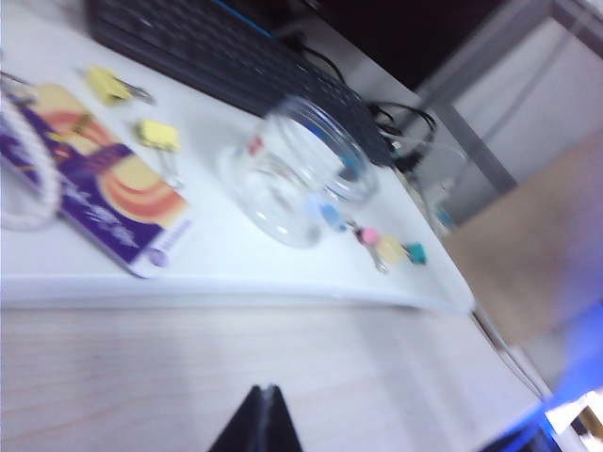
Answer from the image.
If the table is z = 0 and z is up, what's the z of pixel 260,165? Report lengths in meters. Roughly 0.032 m
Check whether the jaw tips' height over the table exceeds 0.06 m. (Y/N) Y
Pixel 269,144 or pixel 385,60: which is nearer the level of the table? Pixel 269,144
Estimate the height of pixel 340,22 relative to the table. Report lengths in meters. Roughly 0.091 m
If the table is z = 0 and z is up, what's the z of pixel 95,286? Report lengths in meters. Roughly 0.000 m
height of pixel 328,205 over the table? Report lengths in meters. Roughly 0.044 m
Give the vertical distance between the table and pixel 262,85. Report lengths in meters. Roughly 0.021 m
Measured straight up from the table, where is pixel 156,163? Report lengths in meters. Roughly 0.000 m
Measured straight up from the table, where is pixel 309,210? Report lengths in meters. Roughly 0.031 m
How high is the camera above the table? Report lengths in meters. Roughly 0.163 m
